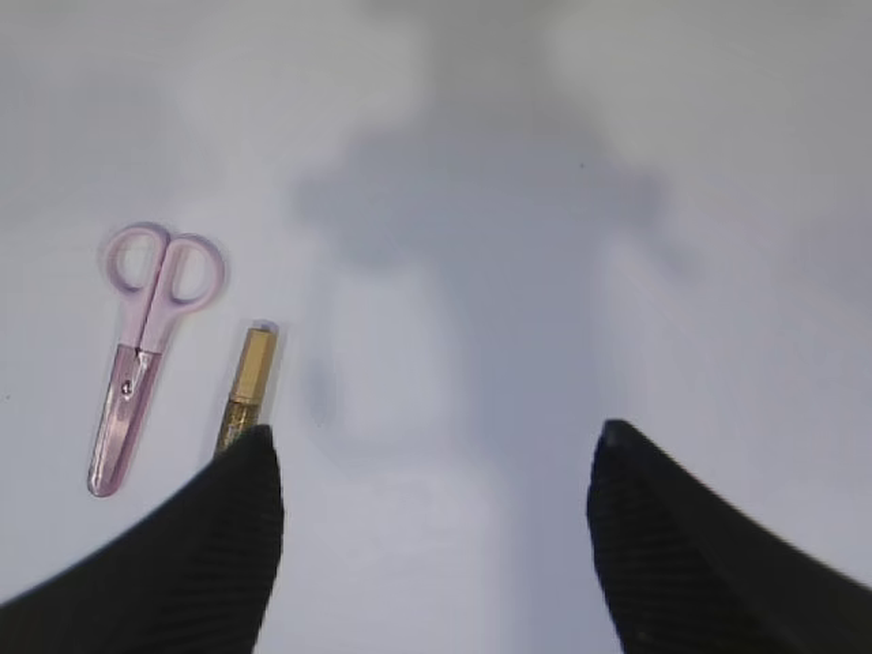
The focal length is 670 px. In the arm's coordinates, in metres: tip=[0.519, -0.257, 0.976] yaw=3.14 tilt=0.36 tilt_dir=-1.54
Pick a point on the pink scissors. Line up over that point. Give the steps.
Pink scissors: at (145, 354)
Where the gripper would land: (430, 329)
Offset right in the image ≈ -0.128 m
Offset up in the image ≈ -0.010 m
Image right, in the arm's axes = (cos(yaw), sin(yaw)) = (cos(3.14), sin(3.14)) = (-1.000, 0.002)
Image up, in the arm's axes = (-sin(yaw), cos(yaw)) = (-0.002, -1.000)
Move = offset right × image right + offset up × image up = -0.128 × (-1.000, 0.002) + (-0.010) × (-0.002, -1.000) = (0.128, 0.010) m
Goal = tip + move = (0.519, -0.257) + (0.128, 0.010) = (0.647, -0.247) m
Distance to move = √(0.128² + 0.010²) = 0.128 m
Lined up before moving (within 0.02 m)? 0.128 ≥ 0.02, so no
